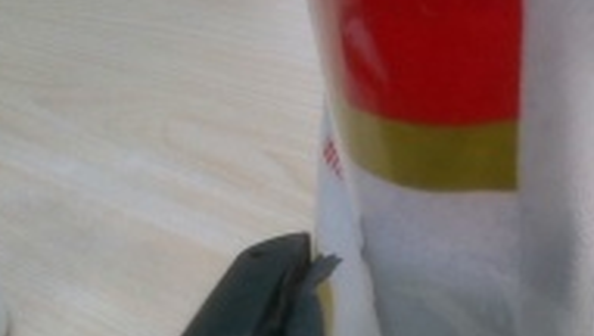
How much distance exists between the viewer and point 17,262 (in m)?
0.289

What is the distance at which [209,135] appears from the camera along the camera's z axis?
36.0 centimetres

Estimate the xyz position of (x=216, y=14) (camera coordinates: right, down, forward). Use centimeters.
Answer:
(-5.3, -10.7, 50.4)

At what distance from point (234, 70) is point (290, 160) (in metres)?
0.114

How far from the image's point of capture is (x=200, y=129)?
367 millimetres

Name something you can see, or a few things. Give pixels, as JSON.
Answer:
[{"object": "pouch", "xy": [440, 175]}]

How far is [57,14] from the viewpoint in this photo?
0.537m

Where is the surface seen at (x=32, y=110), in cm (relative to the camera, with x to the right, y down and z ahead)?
(-14.3, -3.0, 40.8)

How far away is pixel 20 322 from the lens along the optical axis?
10.13 inches

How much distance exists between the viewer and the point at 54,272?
0.280 metres

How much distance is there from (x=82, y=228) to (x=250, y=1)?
26.9 centimetres

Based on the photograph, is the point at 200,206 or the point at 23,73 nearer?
the point at 200,206

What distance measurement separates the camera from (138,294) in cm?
26.1

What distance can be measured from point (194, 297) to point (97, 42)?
0.910 ft

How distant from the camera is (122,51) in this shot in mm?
466

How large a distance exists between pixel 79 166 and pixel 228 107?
0.083 meters
